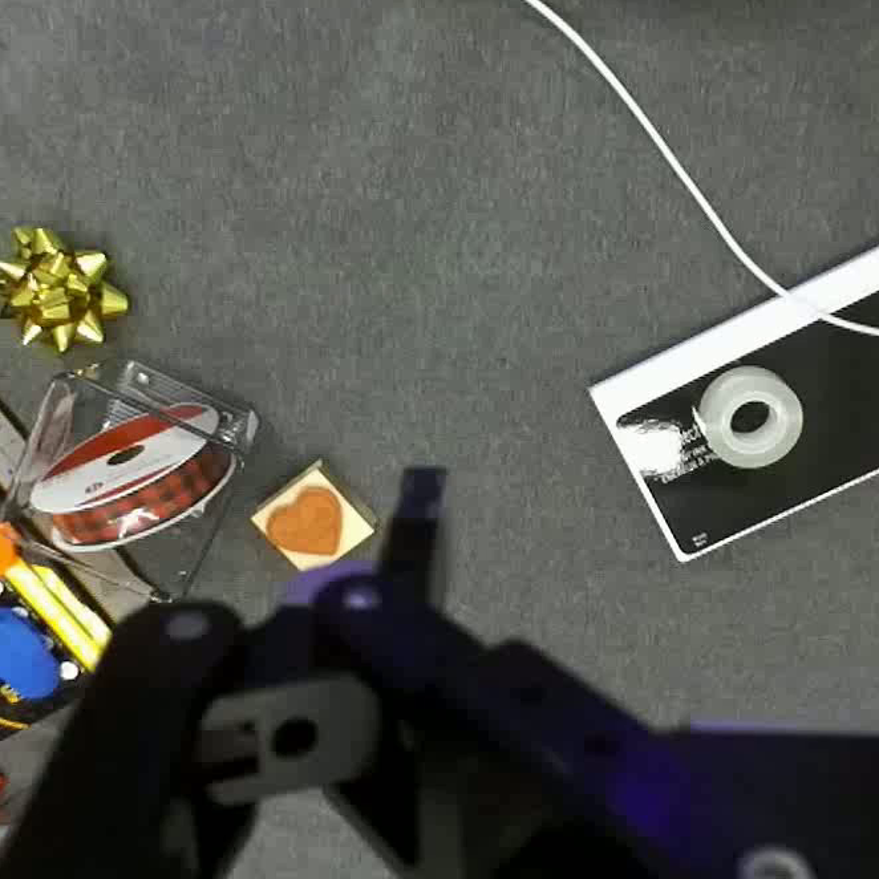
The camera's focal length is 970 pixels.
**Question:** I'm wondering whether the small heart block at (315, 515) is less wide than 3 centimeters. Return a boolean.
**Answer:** false

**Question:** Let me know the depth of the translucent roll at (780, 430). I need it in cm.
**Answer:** 53.8

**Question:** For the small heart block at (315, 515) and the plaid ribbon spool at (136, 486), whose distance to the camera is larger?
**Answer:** small heart block

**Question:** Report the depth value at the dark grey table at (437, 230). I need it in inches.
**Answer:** 20.7

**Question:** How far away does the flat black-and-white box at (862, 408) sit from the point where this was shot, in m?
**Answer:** 0.548

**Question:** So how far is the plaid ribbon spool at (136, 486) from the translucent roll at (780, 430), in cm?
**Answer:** 33.5

